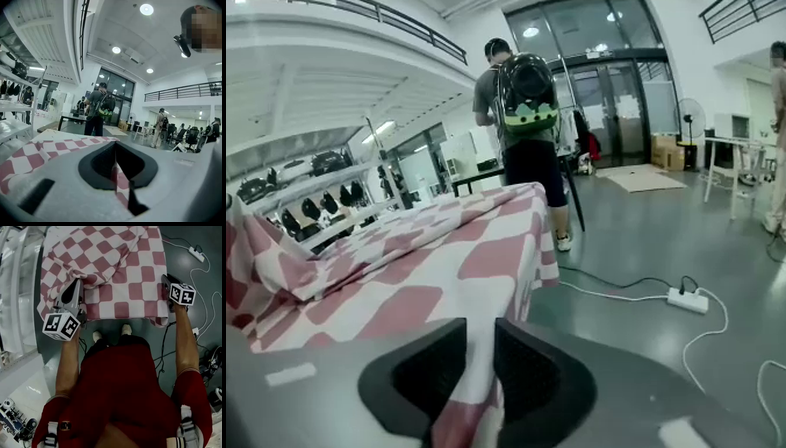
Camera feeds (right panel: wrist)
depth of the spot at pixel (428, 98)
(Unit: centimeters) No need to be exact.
Around 342 cm
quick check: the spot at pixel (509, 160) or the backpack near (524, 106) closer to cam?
The backpack near (524, 106)
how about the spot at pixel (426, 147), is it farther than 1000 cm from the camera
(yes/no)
No
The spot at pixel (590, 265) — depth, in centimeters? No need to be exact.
Around 119 cm
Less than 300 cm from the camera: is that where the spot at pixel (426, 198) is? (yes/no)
No
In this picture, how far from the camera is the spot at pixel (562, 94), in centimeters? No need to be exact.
Around 352 cm
